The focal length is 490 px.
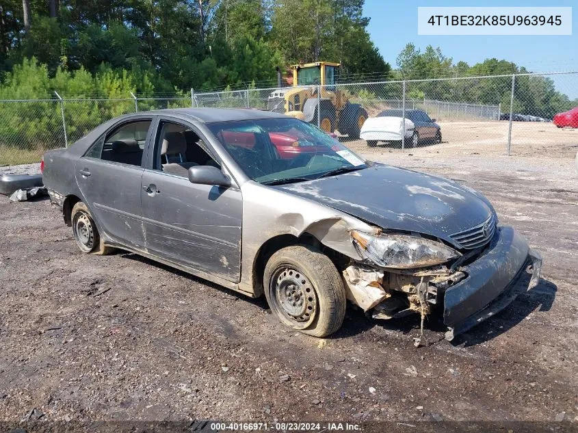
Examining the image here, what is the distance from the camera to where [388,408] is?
2719 millimetres

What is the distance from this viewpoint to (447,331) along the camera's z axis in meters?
3.39

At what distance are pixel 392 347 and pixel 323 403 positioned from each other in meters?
0.80

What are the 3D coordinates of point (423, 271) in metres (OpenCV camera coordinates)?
(0.84, 0.35, 3.10)

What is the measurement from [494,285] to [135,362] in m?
2.43

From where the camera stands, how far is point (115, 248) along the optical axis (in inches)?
215

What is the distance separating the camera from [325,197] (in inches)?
137

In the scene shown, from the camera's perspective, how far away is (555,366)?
3.07 metres

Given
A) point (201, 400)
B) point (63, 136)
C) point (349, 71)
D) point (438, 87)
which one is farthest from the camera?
point (349, 71)

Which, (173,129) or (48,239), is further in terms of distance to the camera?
(48,239)

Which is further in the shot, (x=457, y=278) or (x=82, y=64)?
(x=82, y=64)

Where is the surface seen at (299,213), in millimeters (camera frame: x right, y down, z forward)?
(75, -19, 3381)

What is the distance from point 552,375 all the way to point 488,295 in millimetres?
583

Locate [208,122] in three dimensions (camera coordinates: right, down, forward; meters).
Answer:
(-0.69, -0.81, 4.26)

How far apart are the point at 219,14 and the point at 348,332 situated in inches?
1888

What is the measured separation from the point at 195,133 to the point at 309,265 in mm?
1688

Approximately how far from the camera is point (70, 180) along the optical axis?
5.36 metres

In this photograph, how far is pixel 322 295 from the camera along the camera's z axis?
331cm

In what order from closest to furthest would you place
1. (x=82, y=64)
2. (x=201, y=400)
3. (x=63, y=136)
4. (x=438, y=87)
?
(x=201, y=400) < (x=63, y=136) < (x=82, y=64) < (x=438, y=87)

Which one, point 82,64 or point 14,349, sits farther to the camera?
point 82,64

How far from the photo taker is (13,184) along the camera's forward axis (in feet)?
30.4

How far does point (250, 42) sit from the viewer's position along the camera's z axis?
117 ft

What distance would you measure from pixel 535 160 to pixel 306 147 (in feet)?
35.2
